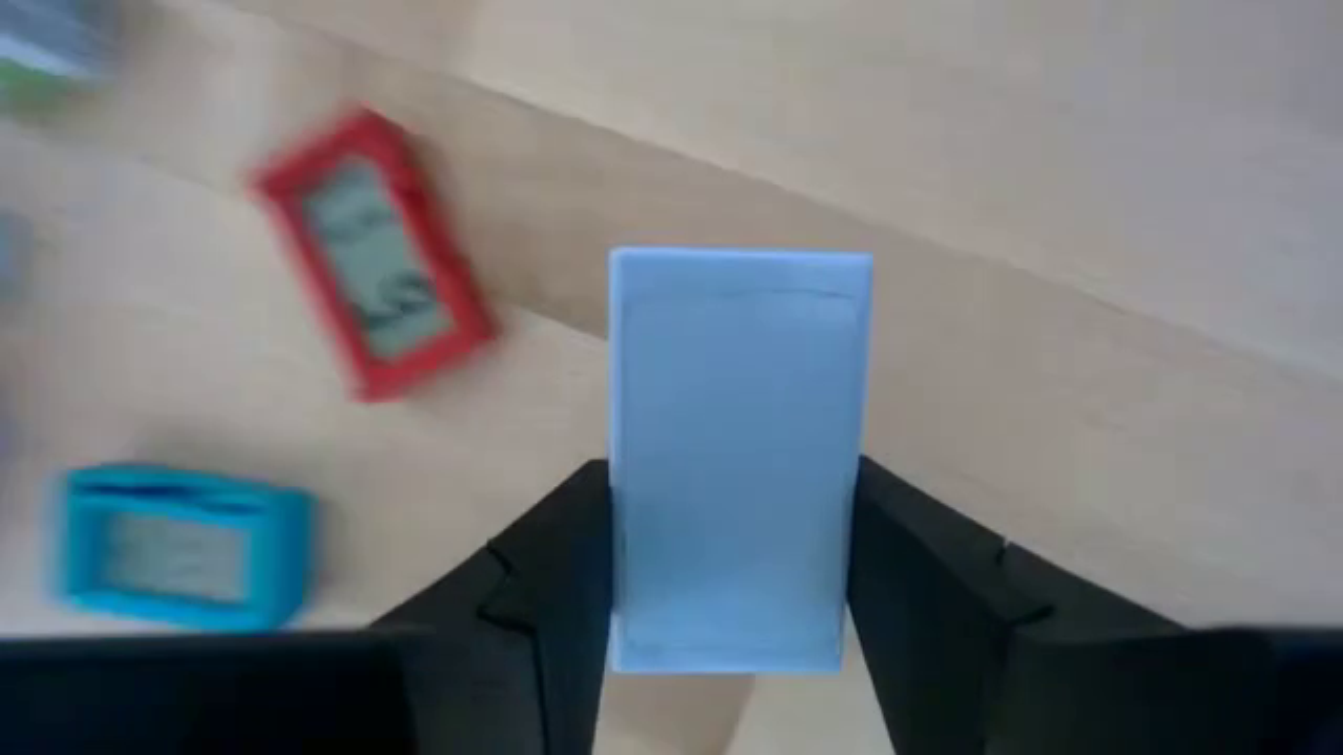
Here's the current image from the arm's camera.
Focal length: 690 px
Once the picture is rotated 180 degrees, which would have the smaller top-origin y pixel value, the pale blue block located at <739, 324> or the red digital clock?
a: the red digital clock b: the pale blue block
b
Cropping away the lower part of the picture bit by bit, which of the red digital clock or the pale blue block located at <739, 324> is the last to remain?
a: the red digital clock b: the pale blue block
a
If the photo is flipped horizontally, on which side of the pale blue block located at <739, 324> would the red digital clock appear: left or right?
a: left b: right
b
To keep the pale blue block located at <739, 324> from colliding with the red digital clock, which sideways direction in the image should it not be moved, right or left?
a: right b: left
b
To make the red digital clock as far from the camera as the pale blue block located at <739, 324>, which way would the red digital clock need to move, away from the camera or toward the camera?
a: toward the camera b: away from the camera
a
If this were one lens of a stereo pair, which would show the smaller disparity between left and right images: the pale blue block located at <739, 324> or the red digital clock?
a: the pale blue block b: the red digital clock
b
